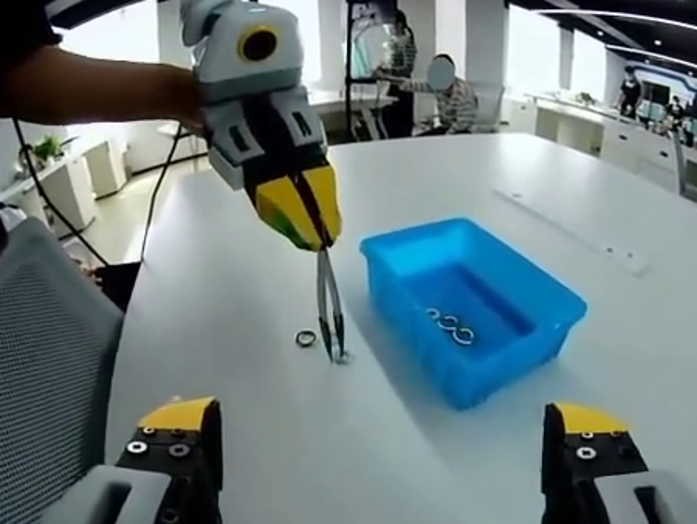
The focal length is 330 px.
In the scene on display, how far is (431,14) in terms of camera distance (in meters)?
3.49

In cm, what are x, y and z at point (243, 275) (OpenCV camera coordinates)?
(-11.8, 1.5, 35.5)

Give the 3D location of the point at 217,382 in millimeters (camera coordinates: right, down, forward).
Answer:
(-105, 93, 231)

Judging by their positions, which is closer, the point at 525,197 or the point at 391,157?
the point at 525,197

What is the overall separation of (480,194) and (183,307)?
47.4cm

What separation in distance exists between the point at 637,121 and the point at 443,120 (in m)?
3.79

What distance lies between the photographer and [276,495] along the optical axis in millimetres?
155

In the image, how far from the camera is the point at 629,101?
3.09 metres

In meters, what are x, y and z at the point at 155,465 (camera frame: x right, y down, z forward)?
(-0.073, 0.073, 0.087)

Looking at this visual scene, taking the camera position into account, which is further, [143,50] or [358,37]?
[143,50]

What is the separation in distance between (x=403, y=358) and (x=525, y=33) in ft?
18.40

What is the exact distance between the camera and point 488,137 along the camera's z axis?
0.94m

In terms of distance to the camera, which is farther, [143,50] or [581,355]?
[143,50]

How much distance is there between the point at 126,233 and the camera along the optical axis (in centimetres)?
226.3

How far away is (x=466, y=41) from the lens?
328.1 centimetres

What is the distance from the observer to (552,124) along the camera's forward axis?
259.6cm

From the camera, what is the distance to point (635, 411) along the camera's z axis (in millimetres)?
157

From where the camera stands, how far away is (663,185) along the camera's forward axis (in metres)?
1.44

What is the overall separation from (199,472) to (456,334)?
0.717 ft

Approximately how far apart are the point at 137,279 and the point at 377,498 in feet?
1.22

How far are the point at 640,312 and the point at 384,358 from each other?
0.920ft

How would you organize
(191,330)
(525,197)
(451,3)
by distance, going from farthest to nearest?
(451,3) > (525,197) > (191,330)

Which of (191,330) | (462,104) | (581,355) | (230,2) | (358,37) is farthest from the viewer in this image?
(462,104)
